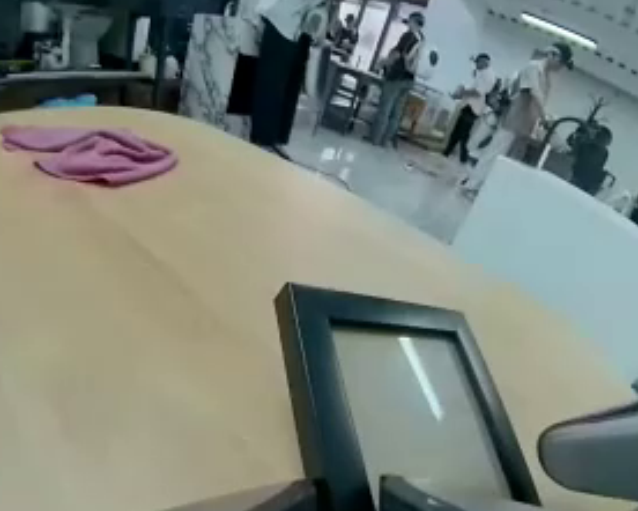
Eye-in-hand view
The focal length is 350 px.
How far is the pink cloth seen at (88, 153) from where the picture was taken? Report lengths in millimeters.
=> The pink cloth seen at (88, 153) sits 353 millimeters from the camera.
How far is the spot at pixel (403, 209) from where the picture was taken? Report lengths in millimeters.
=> The spot at pixel (403, 209) sits 2176 millimeters from the camera.
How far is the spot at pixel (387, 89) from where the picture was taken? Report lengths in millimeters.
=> The spot at pixel (387, 89) sits 3991 millimeters from the camera.
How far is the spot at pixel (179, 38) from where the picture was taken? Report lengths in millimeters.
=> The spot at pixel (179, 38) sits 2480 millimeters from the camera.
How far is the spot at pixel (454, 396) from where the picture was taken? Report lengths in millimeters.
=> The spot at pixel (454, 396) sits 129 millimeters from the camera.
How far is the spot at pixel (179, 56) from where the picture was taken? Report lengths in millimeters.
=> The spot at pixel (179, 56) sits 2469 millimeters from the camera.
